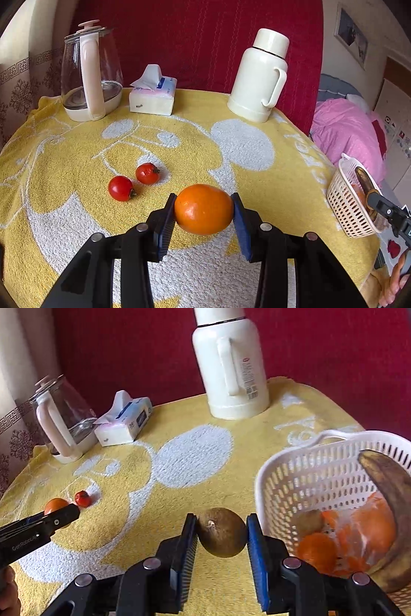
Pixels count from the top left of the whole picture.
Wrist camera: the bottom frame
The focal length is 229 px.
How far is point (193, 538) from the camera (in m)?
0.104
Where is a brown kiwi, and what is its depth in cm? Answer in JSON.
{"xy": [222, 532], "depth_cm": 11.2}
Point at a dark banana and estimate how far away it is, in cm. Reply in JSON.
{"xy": [404, 518], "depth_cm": 11.9}
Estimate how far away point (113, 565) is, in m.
0.223
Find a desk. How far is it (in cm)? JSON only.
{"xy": [186, 459], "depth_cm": 34.7}
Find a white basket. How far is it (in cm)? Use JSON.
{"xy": [300, 469], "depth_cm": 20.6}
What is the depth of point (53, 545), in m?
0.261
